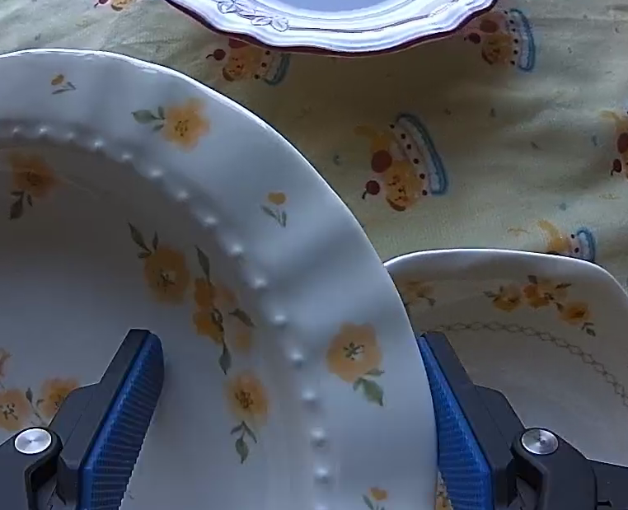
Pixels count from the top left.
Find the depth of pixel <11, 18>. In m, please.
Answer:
Around 0.214 m.
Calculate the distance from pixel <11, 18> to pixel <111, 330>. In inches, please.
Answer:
About 7.9 in.
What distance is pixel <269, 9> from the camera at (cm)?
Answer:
Roughly 20.5 cm.
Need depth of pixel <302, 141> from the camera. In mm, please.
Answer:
Approximately 200 mm.
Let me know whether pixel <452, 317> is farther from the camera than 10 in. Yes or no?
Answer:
no
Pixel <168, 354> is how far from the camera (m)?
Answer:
About 0.122 m from the camera.
